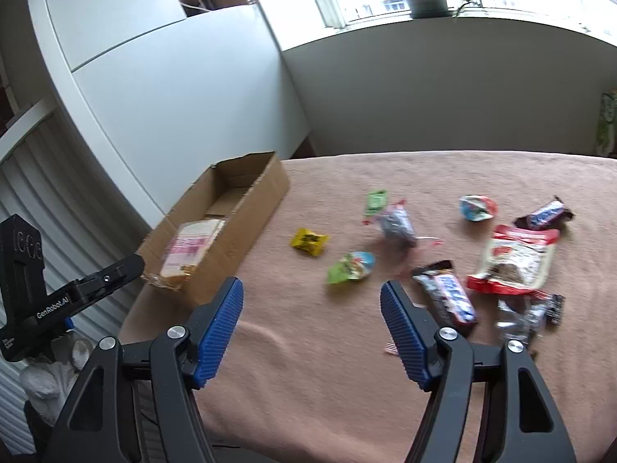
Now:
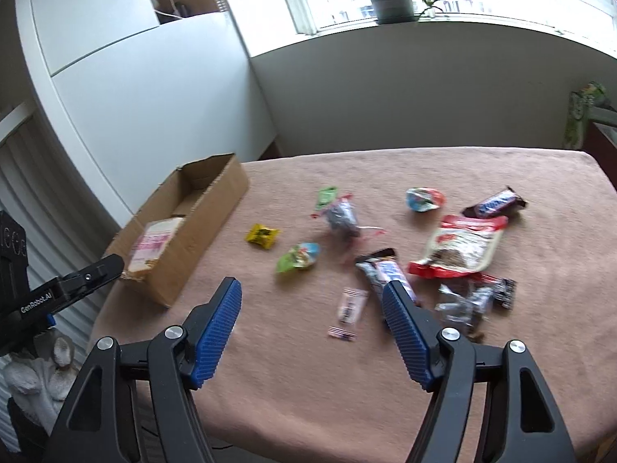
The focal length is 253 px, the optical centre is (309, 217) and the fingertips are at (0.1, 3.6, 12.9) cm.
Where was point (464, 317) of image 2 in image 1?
[522, 335]
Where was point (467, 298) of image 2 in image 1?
[524, 315]
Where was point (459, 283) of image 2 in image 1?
[515, 299]
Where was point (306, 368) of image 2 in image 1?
[360, 386]
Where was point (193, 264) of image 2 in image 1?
[233, 270]
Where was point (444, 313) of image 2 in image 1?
[503, 331]
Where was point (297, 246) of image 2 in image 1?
[349, 254]
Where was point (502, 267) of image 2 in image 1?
[552, 281]
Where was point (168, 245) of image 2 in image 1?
[207, 252]
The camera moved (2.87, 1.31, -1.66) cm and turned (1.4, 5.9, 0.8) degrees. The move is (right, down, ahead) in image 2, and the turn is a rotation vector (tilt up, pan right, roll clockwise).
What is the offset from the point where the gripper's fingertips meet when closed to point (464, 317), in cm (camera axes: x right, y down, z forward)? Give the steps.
Same point in image 1: (522, 335)
Lens distortion: too large to triangulate
Depth by eye ≈ 14.6 cm
Right of the camera ≈ 11.2 cm
Down from the camera ≈ 7.2 cm
From the fingertips = (right, down, depth) − fingertips = (11.2, 7.2, 14.6) − (0.1, 3.6, 12.9) = (11.1, 3.6, 1.7) cm
If I closed now, would that point be between the fingertips? no
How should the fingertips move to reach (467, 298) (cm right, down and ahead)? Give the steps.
Same point in image 1: (524, 315)
Lens distortion: too large to triangulate
Depth by eye ≈ 15.8 cm
Right of the camera ≈ 12.1 cm
Down from the camera ≈ 6.2 cm
From the fingertips = (right, down, depth) − fingertips = (12.1, 6.2, 15.8) − (0.1, 3.6, 12.9) = (12.0, 2.6, 2.9) cm
If I closed now, would that point be between the fingertips? no
